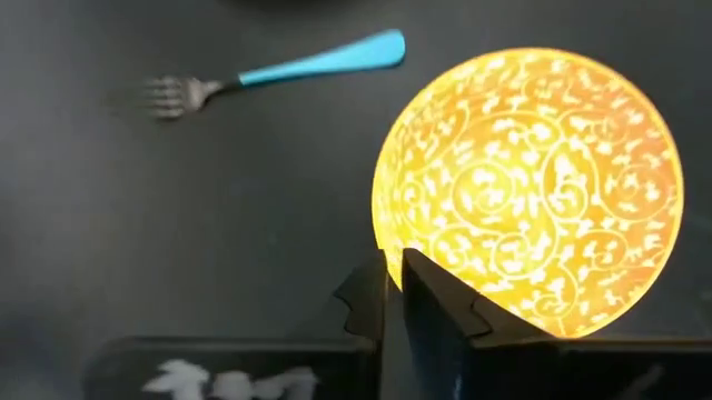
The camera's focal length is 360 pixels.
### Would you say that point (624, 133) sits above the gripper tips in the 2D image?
Yes.

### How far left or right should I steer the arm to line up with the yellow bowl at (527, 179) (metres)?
0.076 m right.

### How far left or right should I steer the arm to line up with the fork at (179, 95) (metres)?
0.121 m left.

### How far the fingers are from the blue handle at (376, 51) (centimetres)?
13.9 cm.

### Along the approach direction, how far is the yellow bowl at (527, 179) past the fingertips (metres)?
0.080 m.

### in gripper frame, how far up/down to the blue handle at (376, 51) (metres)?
0.064 m up.

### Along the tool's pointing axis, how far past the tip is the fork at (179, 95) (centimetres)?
13.5 cm.

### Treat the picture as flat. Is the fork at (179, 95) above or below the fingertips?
Above.

